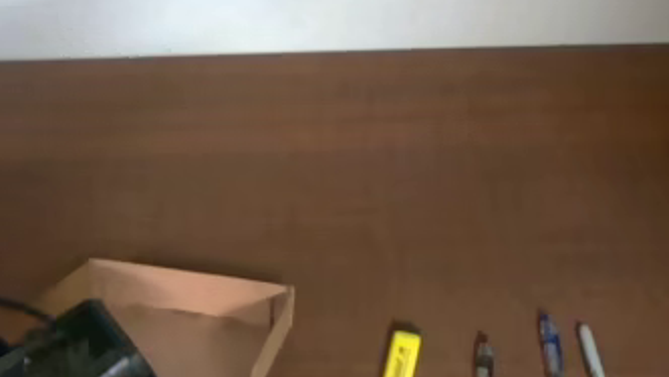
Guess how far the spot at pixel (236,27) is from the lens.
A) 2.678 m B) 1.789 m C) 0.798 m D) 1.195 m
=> C
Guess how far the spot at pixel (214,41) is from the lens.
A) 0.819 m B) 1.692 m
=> A
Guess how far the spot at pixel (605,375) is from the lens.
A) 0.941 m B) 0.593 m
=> B
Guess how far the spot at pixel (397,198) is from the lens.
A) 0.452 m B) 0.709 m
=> B
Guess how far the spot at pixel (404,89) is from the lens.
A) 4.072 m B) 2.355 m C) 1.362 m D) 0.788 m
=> D
